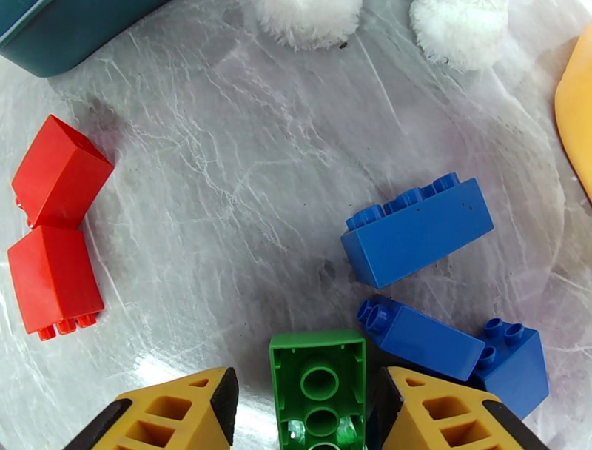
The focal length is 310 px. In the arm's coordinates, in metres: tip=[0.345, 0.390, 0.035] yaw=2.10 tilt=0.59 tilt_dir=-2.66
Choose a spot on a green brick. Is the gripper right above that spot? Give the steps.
Green brick: at (320, 363)
Where the gripper would land: (310, 377)
Offset right in the image: about 0.004 m
Offset up in the image: about 0.005 m
Image right, in the arm's axes = (cos(yaw), sin(yaw)) = (cos(2.10), sin(2.10)) = (-0.505, 0.863)
Image up, in the arm's axes = (-sin(yaw), cos(yaw)) = (-0.863, -0.505)
Move = offset right * image right + offset up * image up = 0.004 * (-0.505, 0.863) + 0.005 * (-0.863, -0.505) = (-0.006, 0.001) m
New position = tip + move = (0.345, 0.390) + (-0.006, 0.001) = (0.339, 0.391) m
Length of the move = sqrt((-0.006)^2 + 0.001^2) = 0.006 m
Lined up (within 0.02 m)? 0.006 < 0.02, so yes
